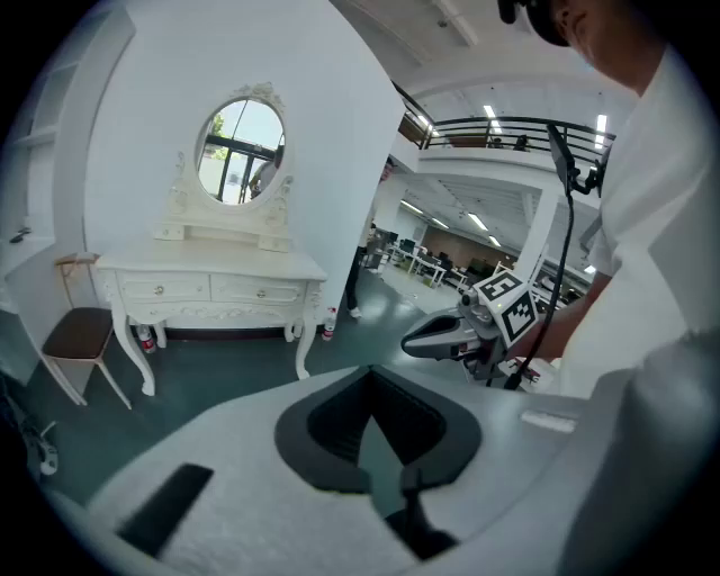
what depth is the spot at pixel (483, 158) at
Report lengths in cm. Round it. Approximately 197 cm.
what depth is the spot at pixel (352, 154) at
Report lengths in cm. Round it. Approximately 99 cm.
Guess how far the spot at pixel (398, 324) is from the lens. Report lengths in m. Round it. Approximately 2.36 m.
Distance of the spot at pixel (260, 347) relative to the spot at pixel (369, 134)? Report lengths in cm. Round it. Approximately 181 cm.
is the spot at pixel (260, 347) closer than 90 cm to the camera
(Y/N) N.
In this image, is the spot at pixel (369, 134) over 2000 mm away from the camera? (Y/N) N.
